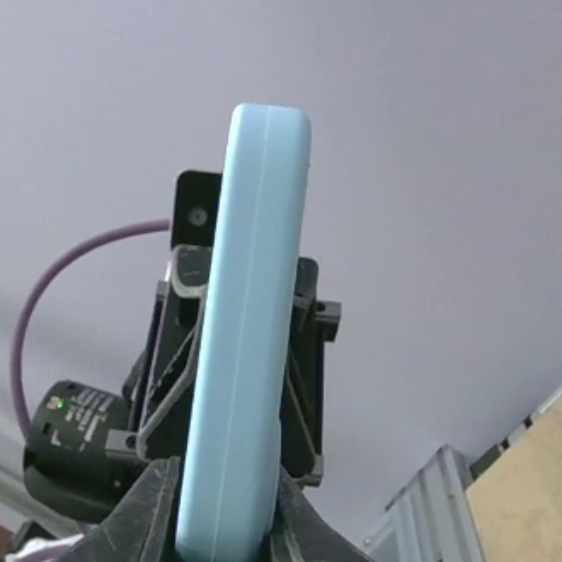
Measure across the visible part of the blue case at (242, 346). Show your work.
Real size: about 1.2 cm
Opposite edges: (199, 341), (287, 353)
Apparent size = sqrt((287 - 199)^2 + (353 - 341)^2) = 89 px
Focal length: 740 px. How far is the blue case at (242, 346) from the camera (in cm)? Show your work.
Distance from the camera = focal length * real size / apparent size = 740 * 1.2 / 89 = 10.0 cm
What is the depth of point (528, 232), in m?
0.62
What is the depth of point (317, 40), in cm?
57.5
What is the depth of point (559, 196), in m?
0.61
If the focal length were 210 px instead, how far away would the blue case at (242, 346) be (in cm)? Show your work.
Distance from the camera = focal length * real size / apparent size = 210 * 1.2 / 89 = 2.8 cm
